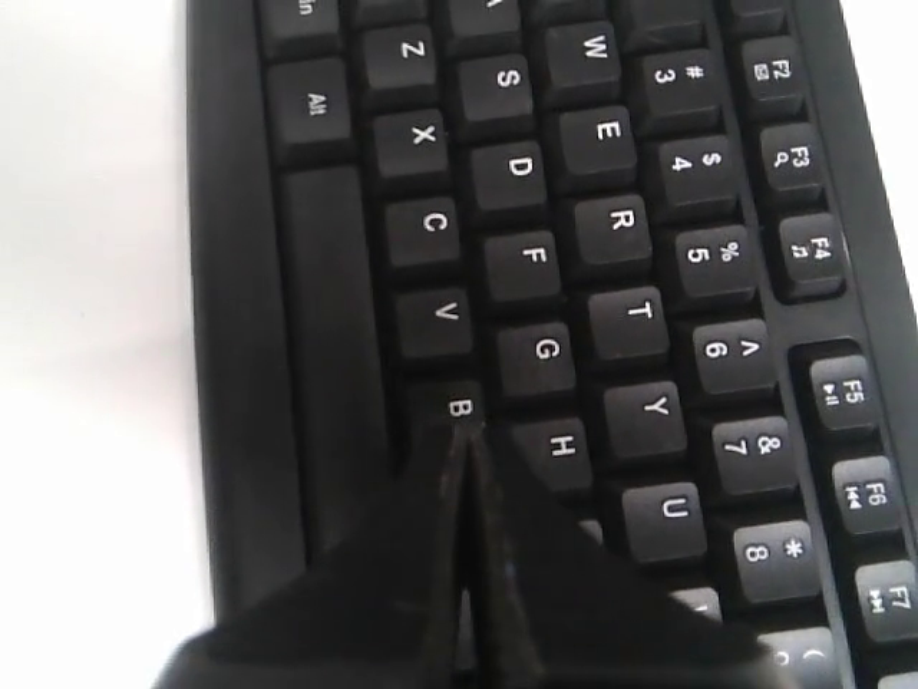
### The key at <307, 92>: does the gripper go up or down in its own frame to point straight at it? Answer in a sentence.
It's up in the gripper's frame.

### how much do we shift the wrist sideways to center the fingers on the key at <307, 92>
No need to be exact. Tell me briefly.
Best guess: 3 centimeters left.

